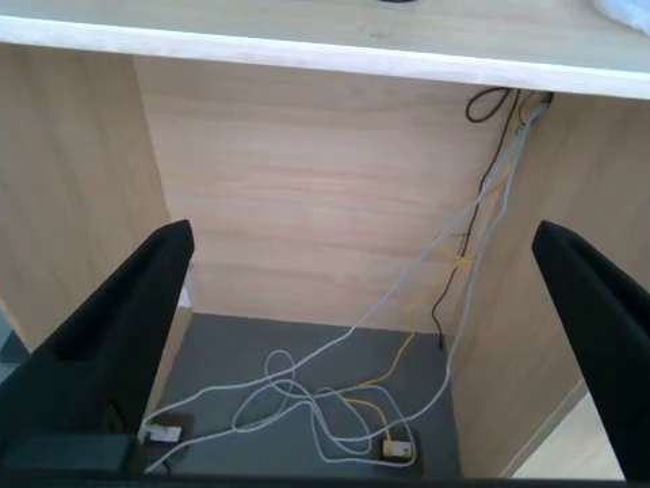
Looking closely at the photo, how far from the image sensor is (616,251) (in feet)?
1.851

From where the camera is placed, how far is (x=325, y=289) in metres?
1.224

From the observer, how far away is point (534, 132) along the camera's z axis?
821 mm

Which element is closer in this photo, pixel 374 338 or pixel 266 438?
pixel 266 438

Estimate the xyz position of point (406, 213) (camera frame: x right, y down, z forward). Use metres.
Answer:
(0.193, -0.071, 1.031)

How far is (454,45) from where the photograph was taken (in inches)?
12.20

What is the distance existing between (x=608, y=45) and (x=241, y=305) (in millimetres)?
1108

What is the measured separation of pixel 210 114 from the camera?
2.945 feet

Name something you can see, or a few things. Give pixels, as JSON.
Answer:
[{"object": "cables", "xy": [348, 393]}]

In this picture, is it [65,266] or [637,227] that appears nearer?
[637,227]

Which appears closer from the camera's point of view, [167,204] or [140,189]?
[140,189]

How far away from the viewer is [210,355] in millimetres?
1240

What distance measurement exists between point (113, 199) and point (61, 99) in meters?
0.209

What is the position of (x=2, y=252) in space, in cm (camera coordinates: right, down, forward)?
(-39.8, 1.1, 56.2)

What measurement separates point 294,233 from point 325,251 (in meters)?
0.093

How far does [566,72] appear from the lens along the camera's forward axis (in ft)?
0.955

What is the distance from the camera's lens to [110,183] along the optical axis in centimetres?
79.7

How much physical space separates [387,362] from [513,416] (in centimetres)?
45.1
